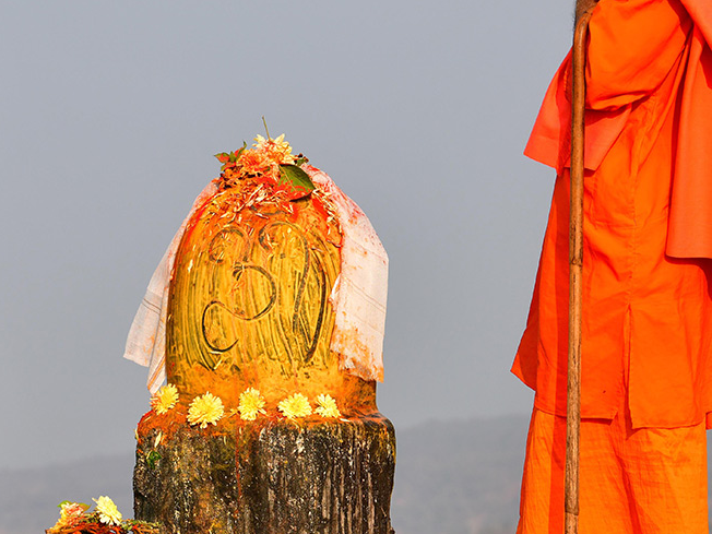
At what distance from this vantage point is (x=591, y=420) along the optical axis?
11029 millimetres

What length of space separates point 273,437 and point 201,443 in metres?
0.29

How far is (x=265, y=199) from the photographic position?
1128cm

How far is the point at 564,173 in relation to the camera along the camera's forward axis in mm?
11288

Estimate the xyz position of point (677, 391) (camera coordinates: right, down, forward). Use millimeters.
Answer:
(1135, 440, 10623)

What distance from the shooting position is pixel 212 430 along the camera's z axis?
11.0m

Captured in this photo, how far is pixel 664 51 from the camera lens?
422 inches

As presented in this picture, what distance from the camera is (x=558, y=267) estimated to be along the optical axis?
11320 mm

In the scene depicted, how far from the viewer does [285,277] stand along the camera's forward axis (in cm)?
1104

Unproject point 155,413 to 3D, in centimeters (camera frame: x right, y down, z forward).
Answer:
(-76, 56, 1134)

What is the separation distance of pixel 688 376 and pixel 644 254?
0.46m

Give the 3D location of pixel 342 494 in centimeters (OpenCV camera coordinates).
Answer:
(-5, 83, 1094)

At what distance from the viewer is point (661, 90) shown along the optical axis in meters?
10.9

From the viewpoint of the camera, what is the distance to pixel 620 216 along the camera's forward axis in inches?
425

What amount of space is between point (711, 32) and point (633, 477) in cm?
161

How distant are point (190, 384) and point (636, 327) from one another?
5.60ft

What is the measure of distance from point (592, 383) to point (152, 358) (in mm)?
1776

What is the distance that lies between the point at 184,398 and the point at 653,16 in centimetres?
228
